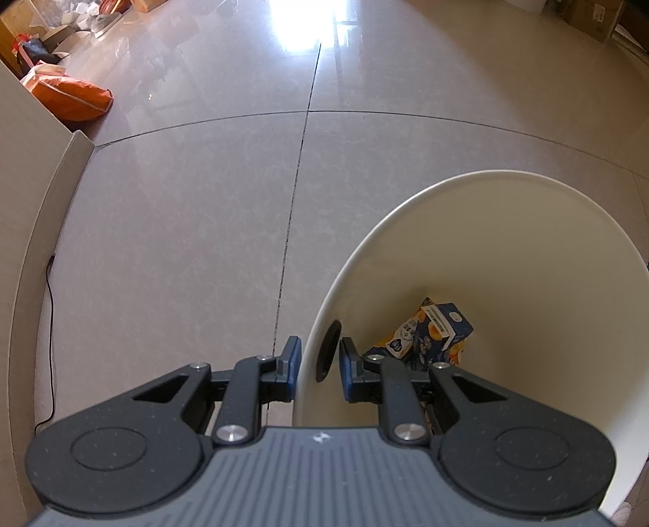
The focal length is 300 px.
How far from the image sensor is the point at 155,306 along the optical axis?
0.42 m

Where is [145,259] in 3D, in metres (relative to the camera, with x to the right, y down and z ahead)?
(-0.271, -0.026, 0.446)

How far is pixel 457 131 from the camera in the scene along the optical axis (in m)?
0.43

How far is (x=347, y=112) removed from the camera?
469 mm

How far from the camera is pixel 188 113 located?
527 millimetres

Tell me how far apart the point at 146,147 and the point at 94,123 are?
30.6 cm

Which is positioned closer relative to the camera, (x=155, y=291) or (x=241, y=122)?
(x=155, y=291)

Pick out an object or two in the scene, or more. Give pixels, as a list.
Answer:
- orange sack [69,93]
- beige panel [24,203]
- white bin [507,174]
- black cable [51,324]

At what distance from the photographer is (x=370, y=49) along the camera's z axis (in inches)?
20.35

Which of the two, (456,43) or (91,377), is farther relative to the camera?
(456,43)

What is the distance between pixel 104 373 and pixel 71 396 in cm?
11.7

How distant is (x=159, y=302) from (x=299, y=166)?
289mm

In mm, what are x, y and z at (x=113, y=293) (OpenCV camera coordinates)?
(-335, 28, 440)

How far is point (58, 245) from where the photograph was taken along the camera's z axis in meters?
0.50

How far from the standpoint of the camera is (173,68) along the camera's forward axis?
0.60 metres

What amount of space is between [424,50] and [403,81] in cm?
14.2

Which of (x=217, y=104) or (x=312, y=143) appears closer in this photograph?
(x=312, y=143)

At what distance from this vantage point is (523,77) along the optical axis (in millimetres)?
460
